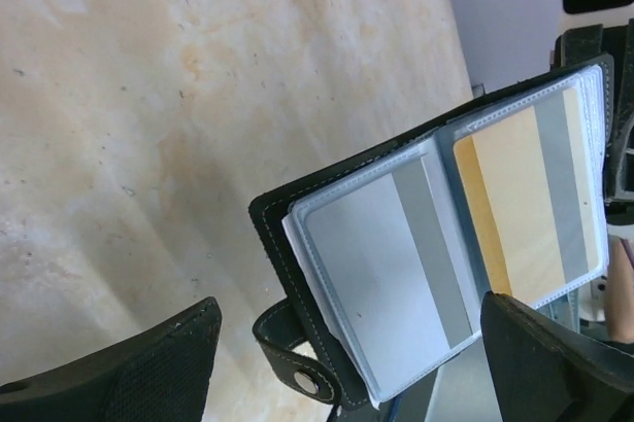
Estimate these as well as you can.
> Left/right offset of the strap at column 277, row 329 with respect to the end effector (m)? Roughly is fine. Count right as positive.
-0.03
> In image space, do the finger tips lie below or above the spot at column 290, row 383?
above
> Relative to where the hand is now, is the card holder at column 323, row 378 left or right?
left
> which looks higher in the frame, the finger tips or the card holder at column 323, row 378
the finger tips
